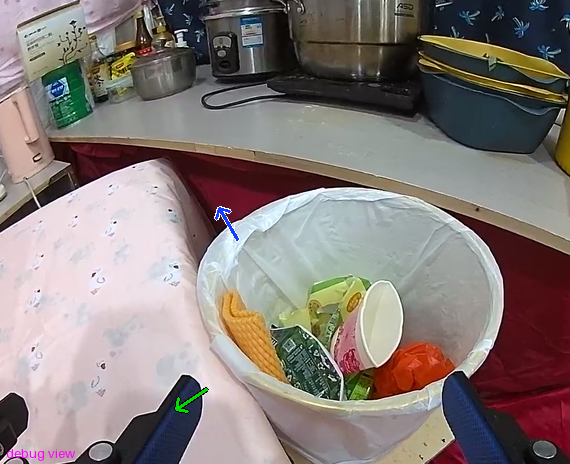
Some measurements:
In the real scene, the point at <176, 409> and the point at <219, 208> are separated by 65 cm, point to point.
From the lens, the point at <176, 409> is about 8 cm away.
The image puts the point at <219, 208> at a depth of 72 cm.
